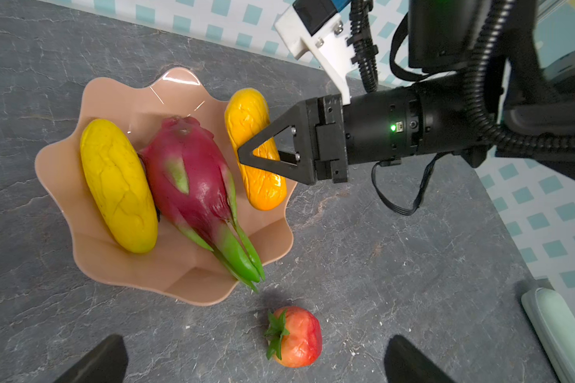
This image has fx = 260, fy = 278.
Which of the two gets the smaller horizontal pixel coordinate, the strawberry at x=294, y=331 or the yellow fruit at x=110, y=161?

The yellow fruit

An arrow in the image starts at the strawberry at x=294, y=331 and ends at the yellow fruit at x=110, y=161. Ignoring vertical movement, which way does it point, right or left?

Left

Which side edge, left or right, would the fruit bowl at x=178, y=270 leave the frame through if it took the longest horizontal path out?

Right

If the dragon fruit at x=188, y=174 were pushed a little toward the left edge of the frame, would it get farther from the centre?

Yes

